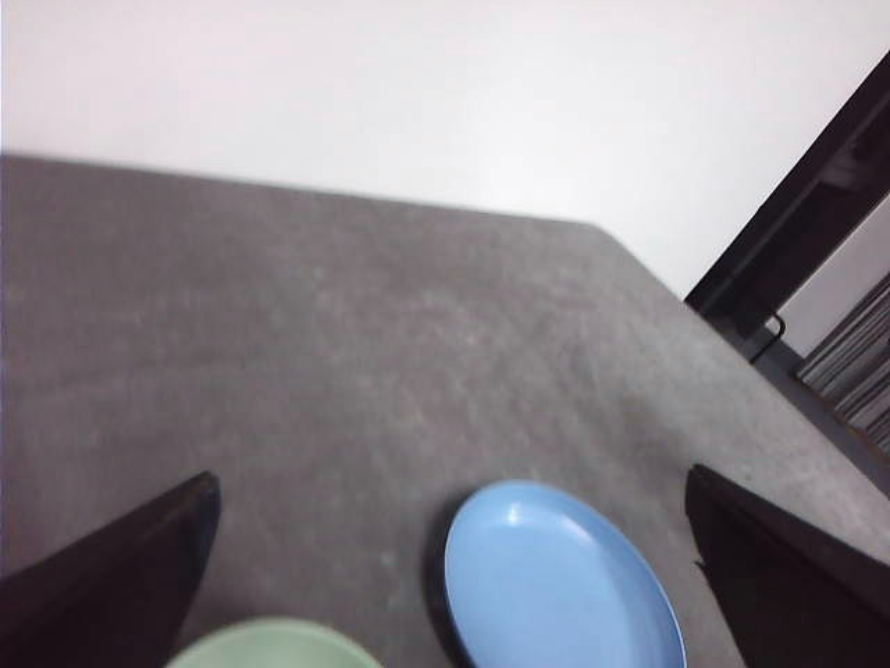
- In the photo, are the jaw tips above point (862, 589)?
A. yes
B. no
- A. yes
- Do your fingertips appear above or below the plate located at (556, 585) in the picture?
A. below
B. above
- B. above
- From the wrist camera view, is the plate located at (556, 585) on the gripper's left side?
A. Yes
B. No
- B. No
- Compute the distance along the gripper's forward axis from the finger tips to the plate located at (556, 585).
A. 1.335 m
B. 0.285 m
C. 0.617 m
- B. 0.285 m
